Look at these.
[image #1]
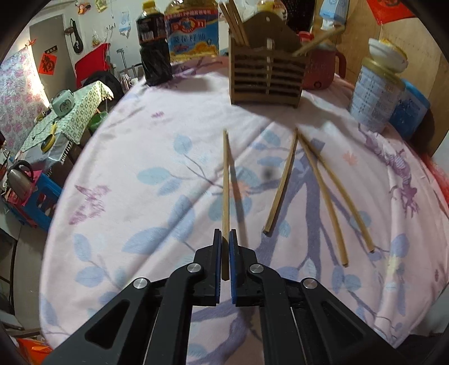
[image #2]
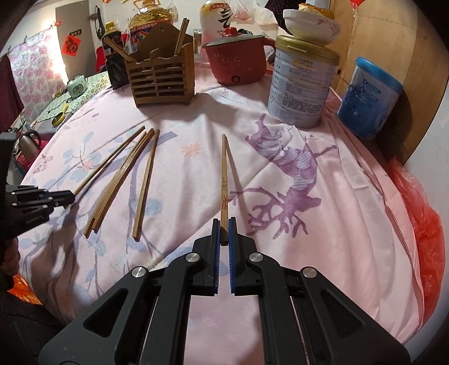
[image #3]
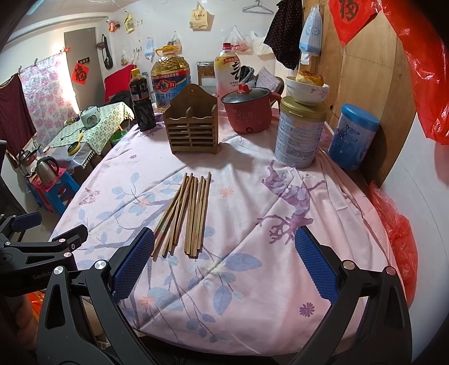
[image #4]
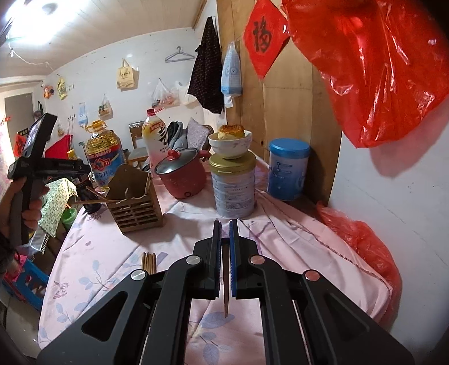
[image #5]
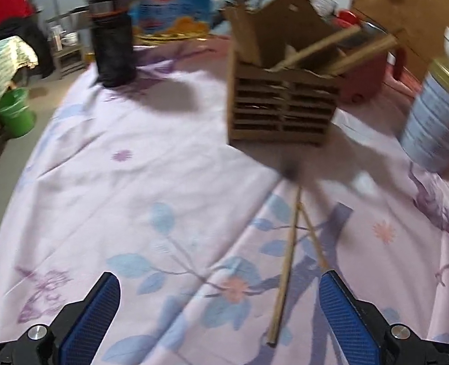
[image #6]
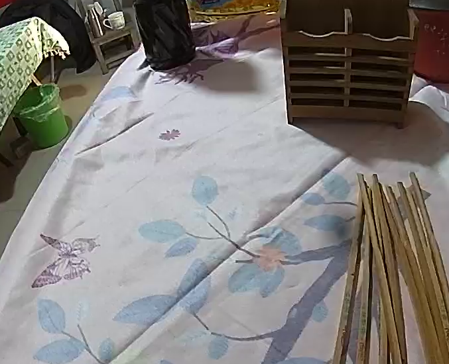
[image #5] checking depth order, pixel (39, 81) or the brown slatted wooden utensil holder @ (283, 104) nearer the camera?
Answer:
The brown slatted wooden utensil holder @ (283, 104).
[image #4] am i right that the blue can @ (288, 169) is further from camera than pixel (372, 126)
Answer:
Yep.
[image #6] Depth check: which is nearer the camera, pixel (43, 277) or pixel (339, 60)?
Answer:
Pixel (43, 277).
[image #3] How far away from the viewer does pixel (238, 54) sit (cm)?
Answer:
201.9cm.
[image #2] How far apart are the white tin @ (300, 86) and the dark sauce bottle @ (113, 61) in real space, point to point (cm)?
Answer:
58.2cm.
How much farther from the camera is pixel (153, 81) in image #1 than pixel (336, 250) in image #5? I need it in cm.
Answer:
9.3cm.
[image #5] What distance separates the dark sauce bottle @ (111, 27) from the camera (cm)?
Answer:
38.0cm.
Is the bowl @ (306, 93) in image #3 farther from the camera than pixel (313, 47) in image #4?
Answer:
Yep.
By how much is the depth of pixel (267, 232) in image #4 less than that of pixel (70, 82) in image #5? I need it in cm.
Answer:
141.4cm.
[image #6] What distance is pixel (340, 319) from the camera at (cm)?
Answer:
29.4cm.
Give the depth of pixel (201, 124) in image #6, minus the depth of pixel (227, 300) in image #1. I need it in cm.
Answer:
37.8cm.
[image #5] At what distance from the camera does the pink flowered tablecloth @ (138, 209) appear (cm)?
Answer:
30.0cm.
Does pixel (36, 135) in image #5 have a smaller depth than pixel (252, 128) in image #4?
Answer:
Nope.
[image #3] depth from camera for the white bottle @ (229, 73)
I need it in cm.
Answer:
57.0cm.
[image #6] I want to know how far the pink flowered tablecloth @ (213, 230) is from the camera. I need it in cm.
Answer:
37.6cm.
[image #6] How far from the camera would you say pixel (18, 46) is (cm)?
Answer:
165.0cm.
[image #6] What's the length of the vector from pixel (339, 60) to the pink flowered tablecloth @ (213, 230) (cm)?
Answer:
22.7cm.
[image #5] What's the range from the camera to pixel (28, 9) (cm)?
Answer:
162.0cm.
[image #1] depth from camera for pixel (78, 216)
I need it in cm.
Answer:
16.5cm.
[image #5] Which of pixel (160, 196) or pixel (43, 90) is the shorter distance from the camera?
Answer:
Pixel (160, 196).
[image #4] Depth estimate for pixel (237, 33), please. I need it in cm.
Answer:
74.5cm.
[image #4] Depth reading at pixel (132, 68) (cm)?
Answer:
182.2cm.
